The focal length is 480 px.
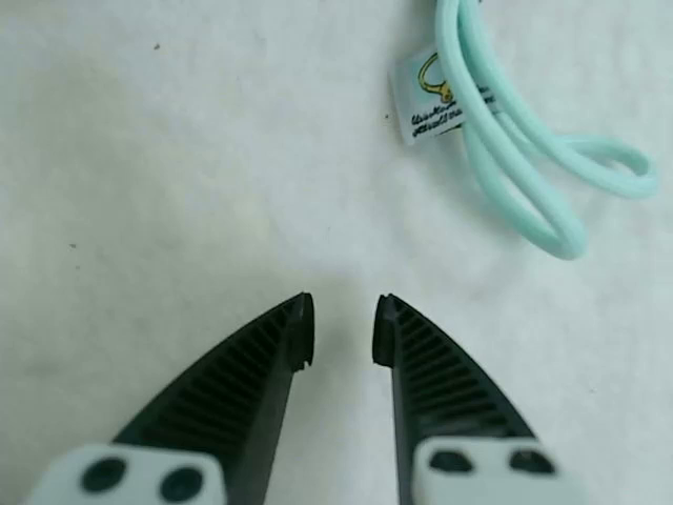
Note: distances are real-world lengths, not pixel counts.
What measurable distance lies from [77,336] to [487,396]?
5.34 inches

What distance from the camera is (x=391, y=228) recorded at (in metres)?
0.176

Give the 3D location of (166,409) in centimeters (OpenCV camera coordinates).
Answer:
(-3.1, 3.1, 9.1)

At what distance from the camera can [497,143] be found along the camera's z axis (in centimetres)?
15.6

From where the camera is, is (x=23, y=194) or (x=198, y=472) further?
(x=23, y=194)

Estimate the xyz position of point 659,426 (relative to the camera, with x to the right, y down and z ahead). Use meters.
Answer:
(0.131, 0.072, 0.190)

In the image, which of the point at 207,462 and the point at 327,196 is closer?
the point at 207,462

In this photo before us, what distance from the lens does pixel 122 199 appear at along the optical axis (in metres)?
0.166

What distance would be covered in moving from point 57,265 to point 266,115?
0.294 ft

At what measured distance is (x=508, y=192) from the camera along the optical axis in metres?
0.174

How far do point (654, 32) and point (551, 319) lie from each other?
122mm

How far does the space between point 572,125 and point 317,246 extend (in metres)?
0.114

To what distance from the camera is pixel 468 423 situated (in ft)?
0.289

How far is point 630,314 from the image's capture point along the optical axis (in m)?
0.193

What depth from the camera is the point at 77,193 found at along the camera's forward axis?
0.549 ft

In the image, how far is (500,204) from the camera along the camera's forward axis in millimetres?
174

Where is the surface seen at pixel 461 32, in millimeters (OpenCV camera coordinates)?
(45, -75, 167)

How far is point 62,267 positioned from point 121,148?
0.150ft

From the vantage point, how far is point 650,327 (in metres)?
0.193

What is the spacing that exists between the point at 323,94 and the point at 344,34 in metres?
0.022
